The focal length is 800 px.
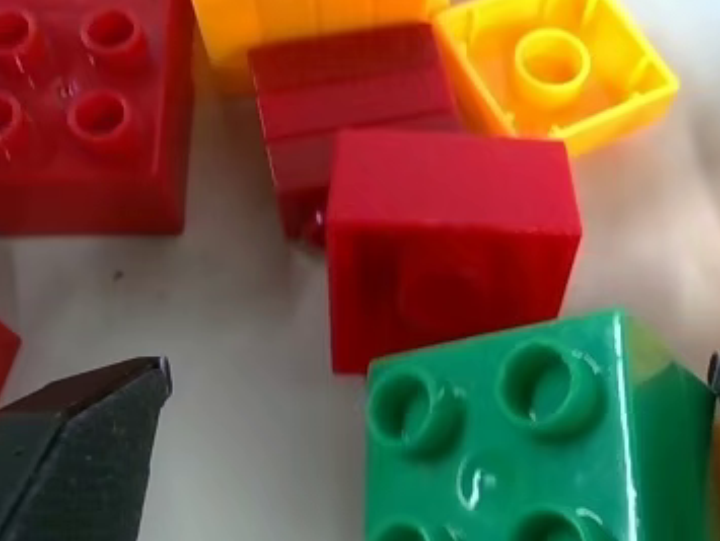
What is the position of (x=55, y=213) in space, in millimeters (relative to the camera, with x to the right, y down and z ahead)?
(-45, -8, 123)

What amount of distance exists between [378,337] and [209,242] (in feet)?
0.119

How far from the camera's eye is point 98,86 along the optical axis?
12.0 cm

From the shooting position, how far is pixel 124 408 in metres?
0.087

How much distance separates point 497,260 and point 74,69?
6.9 cm

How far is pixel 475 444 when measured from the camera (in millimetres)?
86

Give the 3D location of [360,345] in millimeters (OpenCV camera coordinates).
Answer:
(0, 11, 111)

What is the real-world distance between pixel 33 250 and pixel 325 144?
49mm

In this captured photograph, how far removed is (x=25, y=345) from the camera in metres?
0.122

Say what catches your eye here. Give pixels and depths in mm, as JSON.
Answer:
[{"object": "green block", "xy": [532, 481], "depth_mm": 81}]

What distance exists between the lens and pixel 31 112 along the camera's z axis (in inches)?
4.66

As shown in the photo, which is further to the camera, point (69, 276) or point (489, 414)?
point (69, 276)

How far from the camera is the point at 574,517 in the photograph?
0.244 ft

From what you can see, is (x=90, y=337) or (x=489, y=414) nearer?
(x=489, y=414)

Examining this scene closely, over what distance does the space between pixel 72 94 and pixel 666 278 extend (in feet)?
0.312

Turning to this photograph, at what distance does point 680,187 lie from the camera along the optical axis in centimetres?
13.4

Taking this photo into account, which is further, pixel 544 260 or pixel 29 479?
pixel 544 260

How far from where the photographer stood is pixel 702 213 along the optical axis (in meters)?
0.132
